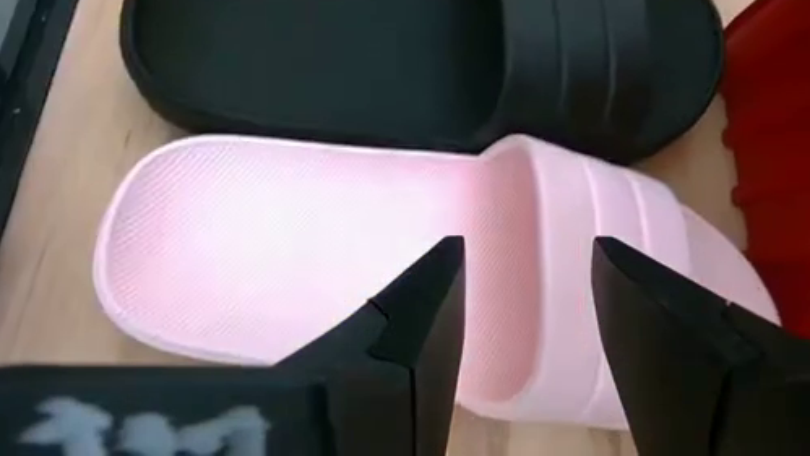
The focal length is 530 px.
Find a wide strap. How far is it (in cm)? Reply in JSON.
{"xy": [573, 98], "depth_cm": 19.9}
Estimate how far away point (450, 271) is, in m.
0.086
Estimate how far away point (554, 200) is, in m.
0.169
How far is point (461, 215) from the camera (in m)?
0.189
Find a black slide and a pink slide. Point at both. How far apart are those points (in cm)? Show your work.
Black slide: pixel (515, 34), depth ≈ 19.0 cm
Pink slide: pixel (263, 229), depth ≈ 17.4 cm
Gap in the image plane ≈ 10.9 cm
Depth gap = 19.0 - 17.4 = 1.6 cm
Total distance = √(gap in the image plane² + depth gap²) = √(10.9² + 1.6²) = 11.0 cm
